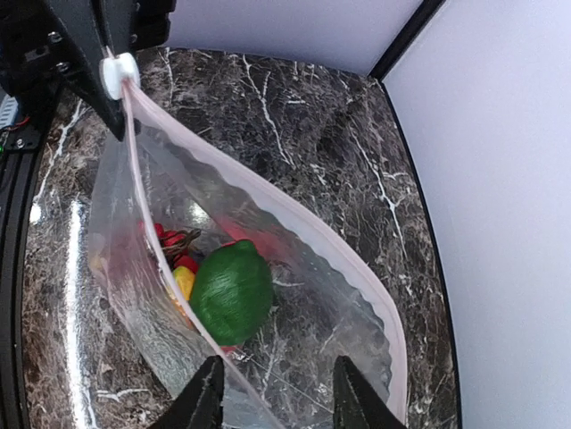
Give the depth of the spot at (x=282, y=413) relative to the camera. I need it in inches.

The spot at (x=282, y=413) sits about 14.3 inches away.

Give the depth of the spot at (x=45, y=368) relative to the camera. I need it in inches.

The spot at (x=45, y=368) sits about 11.3 inches away.

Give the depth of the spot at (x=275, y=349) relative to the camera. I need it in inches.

The spot at (x=275, y=349) sits about 15.6 inches away.

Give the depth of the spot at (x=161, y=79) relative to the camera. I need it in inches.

The spot at (x=161, y=79) sits about 19.9 inches away.

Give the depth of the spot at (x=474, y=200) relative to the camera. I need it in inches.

The spot at (x=474, y=200) sits about 19.3 inches away.

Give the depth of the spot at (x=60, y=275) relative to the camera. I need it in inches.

The spot at (x=60, y=275) sits about 13.3 inches away.

